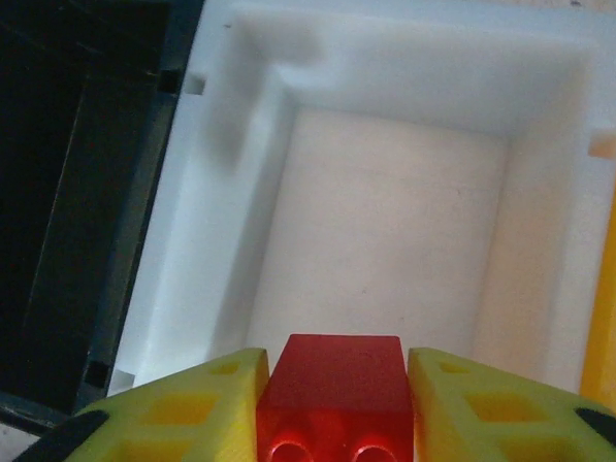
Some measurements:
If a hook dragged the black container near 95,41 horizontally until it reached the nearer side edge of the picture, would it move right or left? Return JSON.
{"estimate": "left"}

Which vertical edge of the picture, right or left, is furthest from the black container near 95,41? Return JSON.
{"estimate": "right"}

